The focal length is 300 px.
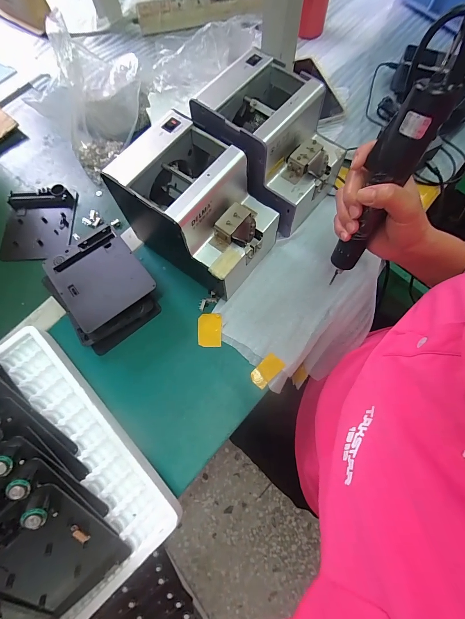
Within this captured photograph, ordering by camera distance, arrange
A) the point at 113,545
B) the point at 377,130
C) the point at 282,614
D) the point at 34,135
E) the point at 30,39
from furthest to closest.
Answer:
the point at 282,614, the point at 30,39, the point at 34,135, the point at 377,130, the point at 113,545

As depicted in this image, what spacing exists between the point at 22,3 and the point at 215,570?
155.3cm

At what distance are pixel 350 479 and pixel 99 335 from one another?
0.350 meters

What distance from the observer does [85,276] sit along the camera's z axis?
426 millimetres

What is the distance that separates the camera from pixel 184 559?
3.080 ft

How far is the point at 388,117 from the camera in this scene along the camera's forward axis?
55.2 cm

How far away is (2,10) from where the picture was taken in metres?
0.697

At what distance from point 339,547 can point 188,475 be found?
229 mm

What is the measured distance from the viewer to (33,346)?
0.412 metres

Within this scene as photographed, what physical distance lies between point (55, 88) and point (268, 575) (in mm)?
1319

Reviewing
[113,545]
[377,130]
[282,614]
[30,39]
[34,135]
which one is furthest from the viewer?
[282,614]

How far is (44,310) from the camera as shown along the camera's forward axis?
45.3cm

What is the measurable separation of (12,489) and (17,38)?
0.872 metres

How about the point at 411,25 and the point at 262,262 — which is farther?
the point at 411,25

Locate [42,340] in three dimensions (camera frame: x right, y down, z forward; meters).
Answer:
(-0.256, 0.043, 0.407)

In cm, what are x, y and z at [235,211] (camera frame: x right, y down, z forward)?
(0.5, -12.2, 37.8)

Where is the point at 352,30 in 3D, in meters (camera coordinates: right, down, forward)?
(0.247, -0.570, 0.626)

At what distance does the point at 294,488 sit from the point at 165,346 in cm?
37.3

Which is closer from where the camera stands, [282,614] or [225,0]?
[225,0]

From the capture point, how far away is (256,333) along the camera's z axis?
1.395ft

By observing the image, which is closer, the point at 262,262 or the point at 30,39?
the point at 262,262

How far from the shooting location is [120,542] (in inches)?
12.82

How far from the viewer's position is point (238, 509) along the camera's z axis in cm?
98.0
